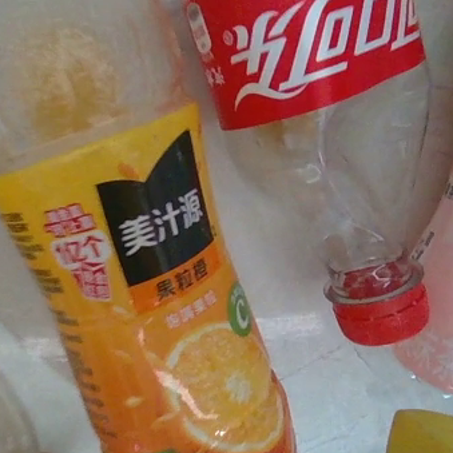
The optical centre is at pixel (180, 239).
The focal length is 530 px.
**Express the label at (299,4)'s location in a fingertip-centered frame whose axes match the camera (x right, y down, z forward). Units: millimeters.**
[27, -91, 31]

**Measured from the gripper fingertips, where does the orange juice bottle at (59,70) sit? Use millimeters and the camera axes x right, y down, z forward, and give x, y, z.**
[-28, -73, 24]

